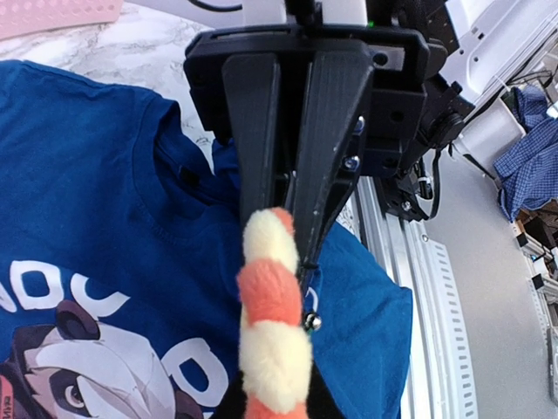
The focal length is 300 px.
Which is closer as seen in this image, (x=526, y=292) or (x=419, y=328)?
(x=419, y=328)

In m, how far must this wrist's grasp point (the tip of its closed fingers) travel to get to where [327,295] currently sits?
0.115

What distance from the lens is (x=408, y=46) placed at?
95 millimetres

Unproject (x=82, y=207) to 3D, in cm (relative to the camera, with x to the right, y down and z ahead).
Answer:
(-11.7, 0.1, 15.3)

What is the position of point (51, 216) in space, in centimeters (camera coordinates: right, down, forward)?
(-13.4, 0.7, 14.1)

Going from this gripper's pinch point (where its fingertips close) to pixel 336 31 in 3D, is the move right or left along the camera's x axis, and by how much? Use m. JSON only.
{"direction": "right", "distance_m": 0.023}

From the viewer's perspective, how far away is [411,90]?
103mm

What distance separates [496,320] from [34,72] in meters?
0.610

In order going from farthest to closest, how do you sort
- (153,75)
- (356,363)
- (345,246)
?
(153,75), (345,246), (356,363)

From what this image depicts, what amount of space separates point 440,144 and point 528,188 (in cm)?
48.4

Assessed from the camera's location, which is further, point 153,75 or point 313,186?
point 153,75

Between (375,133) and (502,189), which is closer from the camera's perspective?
(375,133)

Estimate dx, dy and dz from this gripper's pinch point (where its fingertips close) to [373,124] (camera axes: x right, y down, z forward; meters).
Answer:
(0.041, -0.087, 0.027)

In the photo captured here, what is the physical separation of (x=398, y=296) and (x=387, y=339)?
4.4 centimetres

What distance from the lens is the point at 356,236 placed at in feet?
0.903

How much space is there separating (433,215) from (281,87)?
1.058 feet

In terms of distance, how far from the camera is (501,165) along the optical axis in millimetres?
586

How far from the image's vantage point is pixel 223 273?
0.542 ft

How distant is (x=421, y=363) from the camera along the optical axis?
8.86 inches

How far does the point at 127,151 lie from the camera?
0.618ft

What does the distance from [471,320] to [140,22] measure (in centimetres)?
57.1

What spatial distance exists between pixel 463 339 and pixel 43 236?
1.298 feet

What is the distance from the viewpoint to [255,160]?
84 millimetres

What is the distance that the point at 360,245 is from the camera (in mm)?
252

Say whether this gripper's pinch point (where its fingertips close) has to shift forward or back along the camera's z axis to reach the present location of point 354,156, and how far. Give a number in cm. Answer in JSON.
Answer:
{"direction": "forward", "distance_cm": 2.0}

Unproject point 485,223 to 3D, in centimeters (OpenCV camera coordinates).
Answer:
(39.9, 3.6, 47.1)

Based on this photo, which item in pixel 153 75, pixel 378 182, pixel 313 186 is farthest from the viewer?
pixel 378 182
